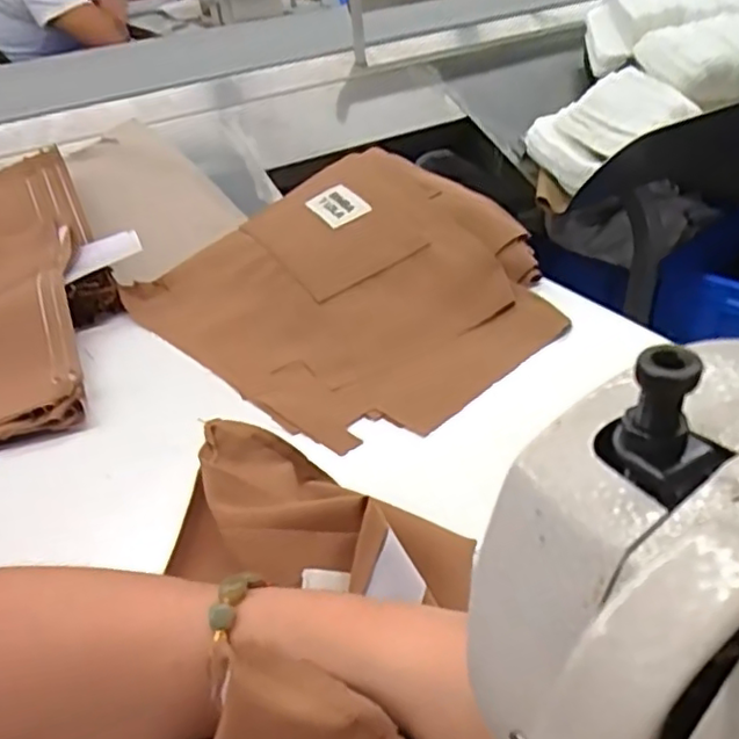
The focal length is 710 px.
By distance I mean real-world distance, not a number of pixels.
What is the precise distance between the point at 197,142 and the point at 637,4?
70.9 centimetres

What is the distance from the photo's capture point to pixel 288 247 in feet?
2.09

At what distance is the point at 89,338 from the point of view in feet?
1.99

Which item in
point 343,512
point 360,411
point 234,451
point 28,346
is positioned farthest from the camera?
point 28,346

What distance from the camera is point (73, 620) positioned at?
0.27 meters

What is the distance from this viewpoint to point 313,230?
0.65 m

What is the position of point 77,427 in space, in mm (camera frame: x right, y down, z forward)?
(-205, 42, 500)

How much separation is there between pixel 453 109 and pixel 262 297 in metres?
0.60

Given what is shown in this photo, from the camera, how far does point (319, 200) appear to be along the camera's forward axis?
666 mm

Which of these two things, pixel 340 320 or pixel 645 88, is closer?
pixel 340 320

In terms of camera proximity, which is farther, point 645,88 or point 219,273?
point 645,88

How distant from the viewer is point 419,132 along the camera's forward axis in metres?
1.06

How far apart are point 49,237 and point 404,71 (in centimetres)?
62.0

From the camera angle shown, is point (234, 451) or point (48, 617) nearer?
point (48, 617)

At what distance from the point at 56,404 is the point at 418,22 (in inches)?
36.61

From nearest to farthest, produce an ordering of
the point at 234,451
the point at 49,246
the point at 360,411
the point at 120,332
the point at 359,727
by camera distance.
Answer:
the point at 359,727 → the point at 234,451 → the point at 360,411 → the point at 120,332 → the point at 49,246

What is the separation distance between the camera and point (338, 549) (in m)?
0.33

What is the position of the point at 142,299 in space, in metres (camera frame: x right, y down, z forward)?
(-0.202, -0.059, 0.648)

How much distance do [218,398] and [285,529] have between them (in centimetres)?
20.5

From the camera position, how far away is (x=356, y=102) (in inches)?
41.90

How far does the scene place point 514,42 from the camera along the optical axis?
4.148ft

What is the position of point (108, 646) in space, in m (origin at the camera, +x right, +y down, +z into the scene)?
(-0.099, 0.105, 0.258)
